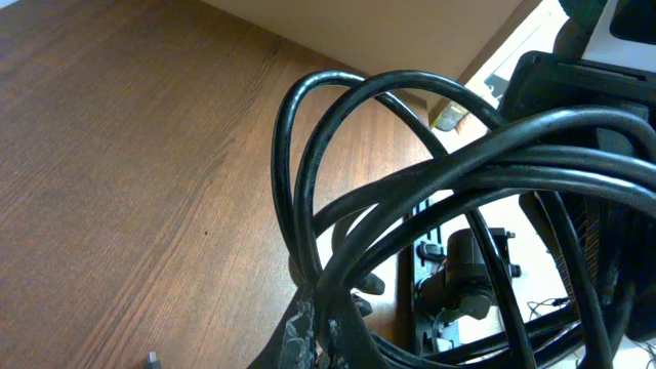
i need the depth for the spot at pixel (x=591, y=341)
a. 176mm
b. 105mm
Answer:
b
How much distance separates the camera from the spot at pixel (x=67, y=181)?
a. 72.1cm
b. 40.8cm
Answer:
b
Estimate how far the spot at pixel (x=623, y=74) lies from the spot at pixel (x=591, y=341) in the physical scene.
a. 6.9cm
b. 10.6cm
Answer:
b
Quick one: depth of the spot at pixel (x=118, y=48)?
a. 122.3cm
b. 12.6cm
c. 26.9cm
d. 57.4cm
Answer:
d
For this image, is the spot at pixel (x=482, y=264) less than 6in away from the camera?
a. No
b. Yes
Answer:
a
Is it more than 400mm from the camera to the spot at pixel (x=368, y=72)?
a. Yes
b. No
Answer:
a
